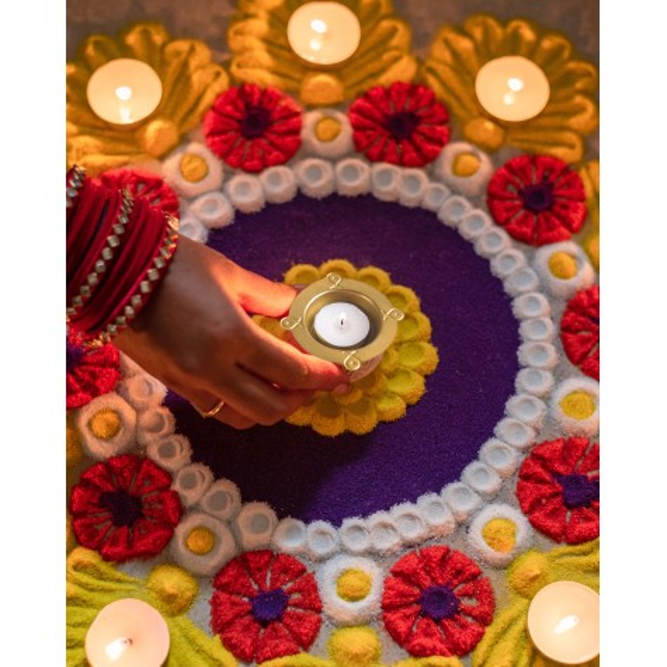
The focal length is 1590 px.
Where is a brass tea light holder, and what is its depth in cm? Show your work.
Pixel: (357, 304)
Opposite edges: (292, 304), (392, 340)
Apparent size = √((392 − 292)² + (340 − 304)²) = 106 px
Real size ≈ 5.5 cm
Distance from the camera = focal length × real size ÷ apparent size = 1590 × 5.5 ÷ 106 = 82.5 cm
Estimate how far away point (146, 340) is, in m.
0.740
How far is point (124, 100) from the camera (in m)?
0.894
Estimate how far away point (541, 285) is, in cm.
86.9
